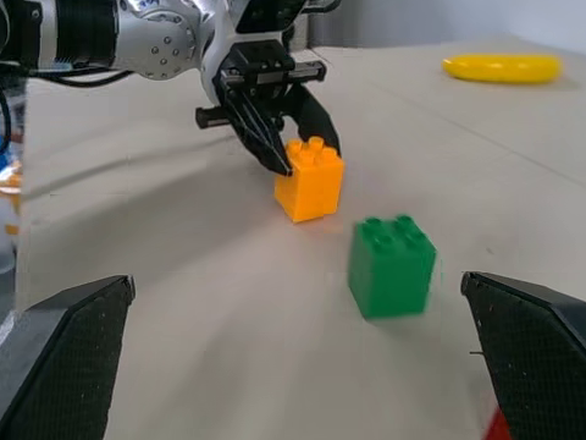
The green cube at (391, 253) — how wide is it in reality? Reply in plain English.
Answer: The physical width of the green cube at (391, 253) comes out to 4.1 centimetres.
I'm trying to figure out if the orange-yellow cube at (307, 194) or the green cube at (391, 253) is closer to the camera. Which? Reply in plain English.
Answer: In this photo, of the orange-yellow cube at (307, 194) and the green cube at (391, 253), the one closer to the camera is the green cube.
